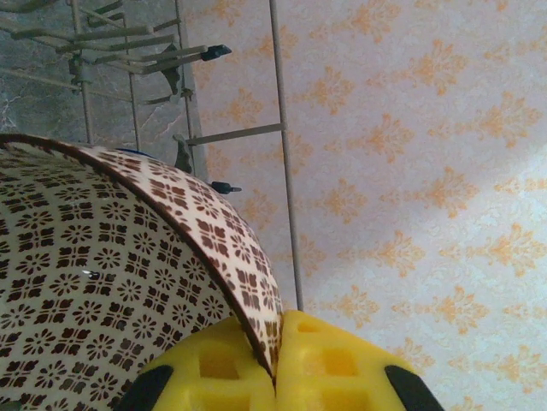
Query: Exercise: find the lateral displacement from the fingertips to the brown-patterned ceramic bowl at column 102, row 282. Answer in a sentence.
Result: Compared with the fingertips, the brown-patterned ceramic bowl at column 102, row 282 sits off to the side by 65 millimetres left.
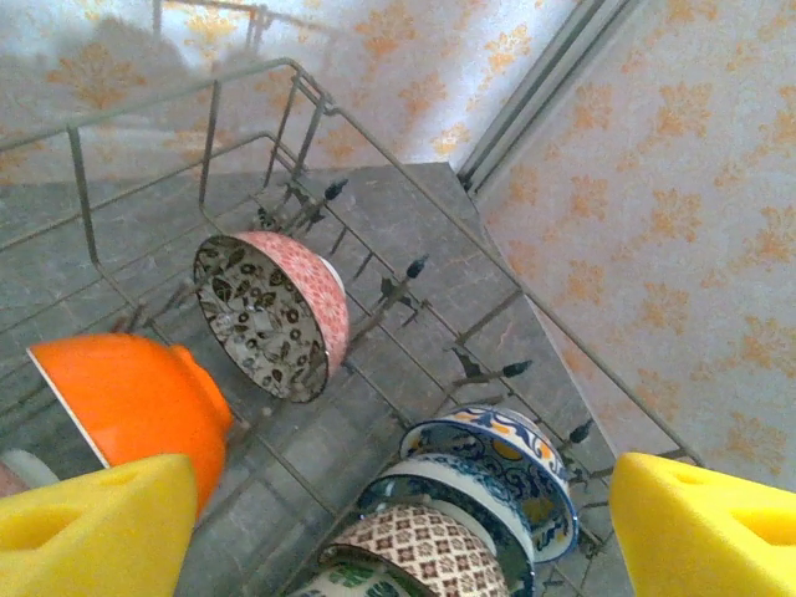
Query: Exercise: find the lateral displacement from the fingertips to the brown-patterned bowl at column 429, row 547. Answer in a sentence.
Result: Compared with the fingertips, the brown-patterned bowl at column 429, row 547 sits off to the side by 13 millimetres right.
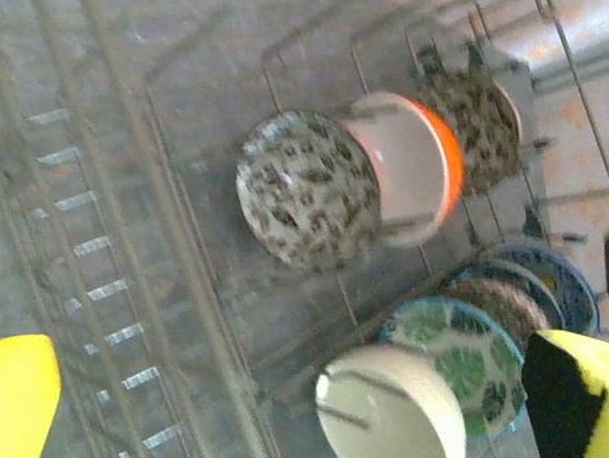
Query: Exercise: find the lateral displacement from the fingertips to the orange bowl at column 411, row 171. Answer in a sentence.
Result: Compared with the fingertips, the orange bowl at column 411, row 171 sits off to the side by 92 millimetres right.
